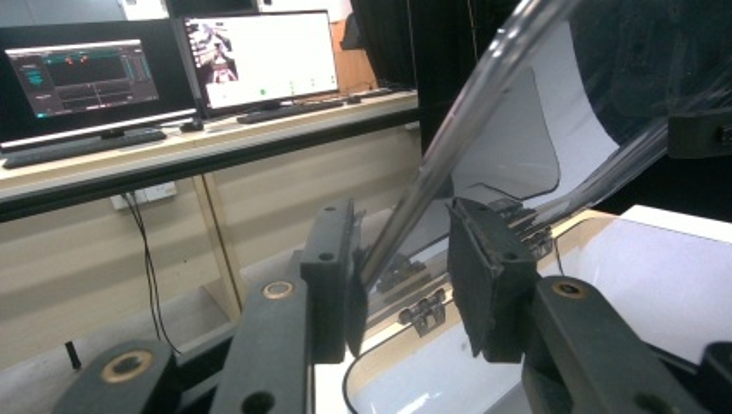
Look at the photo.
How far is the surface at (506, 340) away from the surface at (66, 319)? (Unit: inches)
Answer:
53.5 inches
Can you tell how far the surface at (66, 319) is from the camera? (Unit: inches)
Answer:
41.9 inches
What depth does the camera see the surface at (82, 64) at? (Unit: inches)
Answer:
48.7 inches
If you measured straight from the surface at (64, 183) to the surface at (38, 95) with a ruler, what would you get? (Unit: inches)
Answer:
28.7 inches
In this picture, how far from the camera is the surface at (444, 78)? (Unit: inches)
Answer:
49.8 inches
Which of these two is further from the camera: the surface at (506, 340), the surface at (64, 183)?
Answer:
the surface at (64, 183)
Give me the depth of the surface at (380, 25). (Unit: inches)
Answer:
72.9 inches
